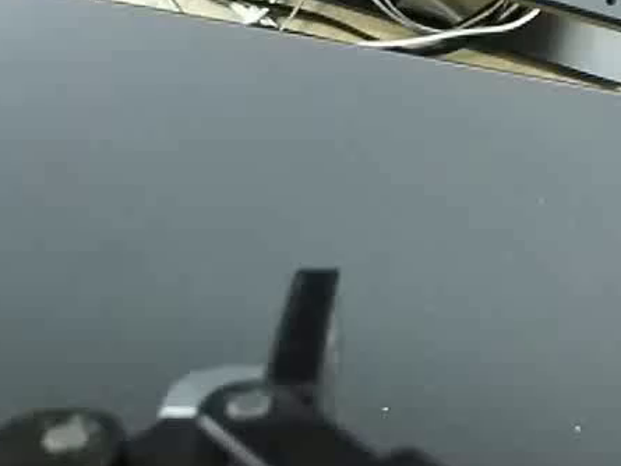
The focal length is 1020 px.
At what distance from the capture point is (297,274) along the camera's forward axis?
2.012 ft

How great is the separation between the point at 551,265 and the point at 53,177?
0.973ft

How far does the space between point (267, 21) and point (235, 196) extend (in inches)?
29.23

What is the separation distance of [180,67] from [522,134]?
0.203 meters

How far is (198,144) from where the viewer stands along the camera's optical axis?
1.975ft

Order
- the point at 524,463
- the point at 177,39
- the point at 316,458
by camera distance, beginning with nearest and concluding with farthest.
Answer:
the point at 316,458 < the point at 177,39 < the point at 524,463

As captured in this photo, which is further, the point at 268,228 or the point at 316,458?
the point at 268,228

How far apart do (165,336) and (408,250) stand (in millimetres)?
152

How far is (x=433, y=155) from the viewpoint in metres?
0.603

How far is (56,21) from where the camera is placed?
0.590 metres

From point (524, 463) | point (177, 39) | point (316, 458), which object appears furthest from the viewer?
point (524, 463)

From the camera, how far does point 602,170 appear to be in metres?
0.605

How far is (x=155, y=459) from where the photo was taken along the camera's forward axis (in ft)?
0.383

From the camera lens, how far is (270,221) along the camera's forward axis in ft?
1.998

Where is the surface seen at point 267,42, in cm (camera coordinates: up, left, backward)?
(11.0, 2.4, -59.1)

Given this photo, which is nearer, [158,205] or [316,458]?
[316,458]

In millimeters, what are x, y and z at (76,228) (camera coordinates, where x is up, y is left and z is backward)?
(3, 133, -609)

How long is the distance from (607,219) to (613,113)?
6.5 cm

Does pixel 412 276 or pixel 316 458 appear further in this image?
pixel 412 276

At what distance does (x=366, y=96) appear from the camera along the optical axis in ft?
1.962

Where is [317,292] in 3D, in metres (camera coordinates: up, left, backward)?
(-0.009, -0.001, -0.155)

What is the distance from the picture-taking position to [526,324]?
619mm

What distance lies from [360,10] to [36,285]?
0.770m
